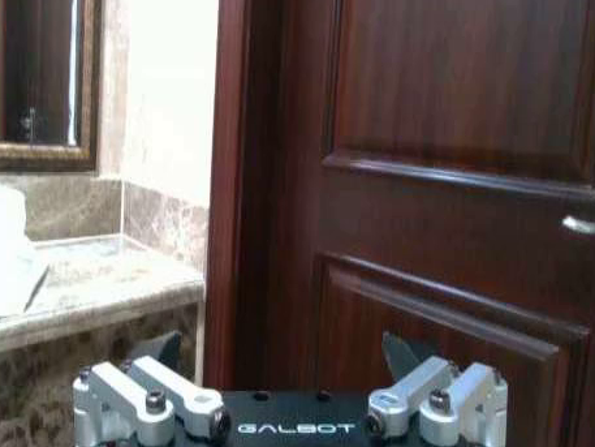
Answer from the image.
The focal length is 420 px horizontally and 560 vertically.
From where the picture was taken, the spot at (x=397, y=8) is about twenty-nine inches away.
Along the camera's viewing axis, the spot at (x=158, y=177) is thirty-nine inches out.
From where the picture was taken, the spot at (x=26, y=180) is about thirty-six inches away.
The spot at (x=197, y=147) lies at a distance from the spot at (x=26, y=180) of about sixteen inches.
